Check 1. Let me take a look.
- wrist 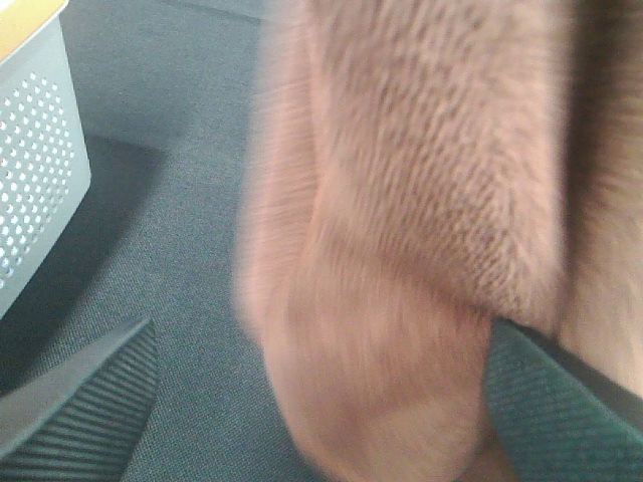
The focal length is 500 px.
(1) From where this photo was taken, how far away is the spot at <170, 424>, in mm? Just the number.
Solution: 330
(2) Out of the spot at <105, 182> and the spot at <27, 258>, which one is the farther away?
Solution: spot at <105, 182>
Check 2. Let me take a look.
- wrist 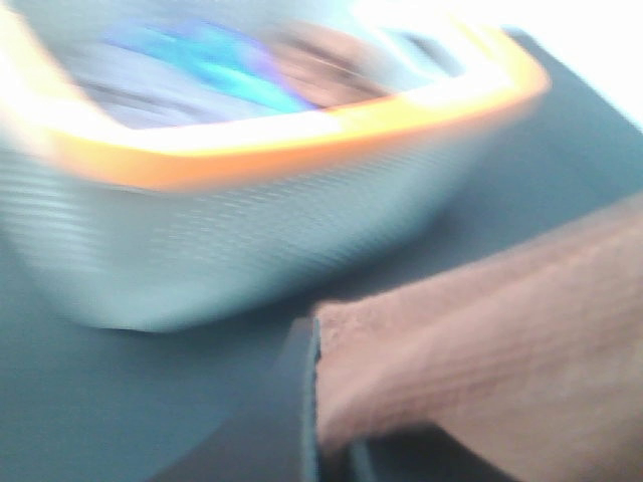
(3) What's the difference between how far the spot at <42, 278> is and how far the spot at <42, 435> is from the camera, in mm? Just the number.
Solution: 70
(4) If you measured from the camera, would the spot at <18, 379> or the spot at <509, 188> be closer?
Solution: spot at <18, 379>
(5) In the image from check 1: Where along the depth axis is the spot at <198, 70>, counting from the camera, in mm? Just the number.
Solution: 637
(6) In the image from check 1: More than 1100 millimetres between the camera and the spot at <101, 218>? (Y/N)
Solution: N
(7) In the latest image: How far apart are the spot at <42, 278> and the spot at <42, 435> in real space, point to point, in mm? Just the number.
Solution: 120
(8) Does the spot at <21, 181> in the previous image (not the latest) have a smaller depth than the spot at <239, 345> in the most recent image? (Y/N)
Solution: Y
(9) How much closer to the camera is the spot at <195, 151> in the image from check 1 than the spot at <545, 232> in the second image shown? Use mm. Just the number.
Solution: 99
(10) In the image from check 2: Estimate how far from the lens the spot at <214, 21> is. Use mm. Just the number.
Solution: 501
